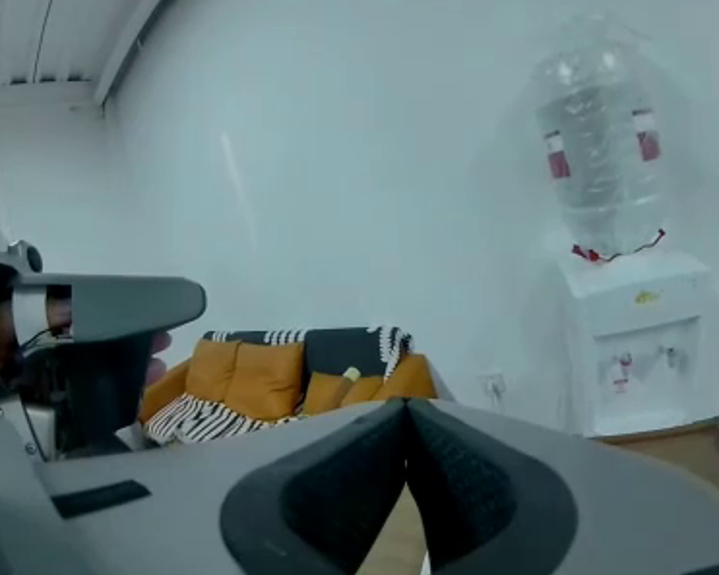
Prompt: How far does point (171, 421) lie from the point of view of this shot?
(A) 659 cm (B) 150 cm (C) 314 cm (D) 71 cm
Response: B

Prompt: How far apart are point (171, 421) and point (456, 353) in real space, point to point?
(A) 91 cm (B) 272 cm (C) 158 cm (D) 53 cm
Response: C

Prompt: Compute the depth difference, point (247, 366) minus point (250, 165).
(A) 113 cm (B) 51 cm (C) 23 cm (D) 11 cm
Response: C

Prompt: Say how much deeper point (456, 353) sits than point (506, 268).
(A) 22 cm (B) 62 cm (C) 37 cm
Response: A

